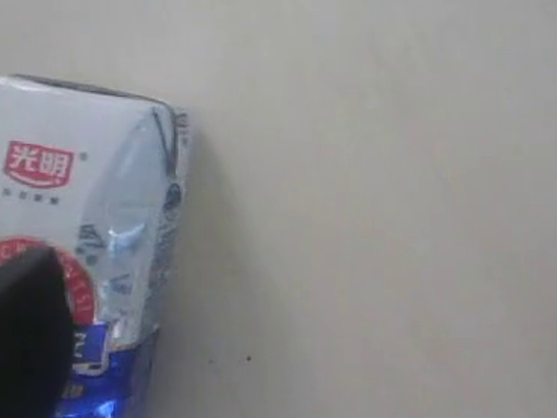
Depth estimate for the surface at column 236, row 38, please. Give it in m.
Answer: 0.226
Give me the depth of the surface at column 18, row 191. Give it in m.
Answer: 0.186
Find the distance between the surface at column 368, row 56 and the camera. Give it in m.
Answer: 0.220
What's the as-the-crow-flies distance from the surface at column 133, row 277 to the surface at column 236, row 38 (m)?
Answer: 0.081
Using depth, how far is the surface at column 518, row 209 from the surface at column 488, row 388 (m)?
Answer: 0.053
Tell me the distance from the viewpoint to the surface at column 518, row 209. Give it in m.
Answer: 0.215
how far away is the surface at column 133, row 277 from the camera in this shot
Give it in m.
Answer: 0.190
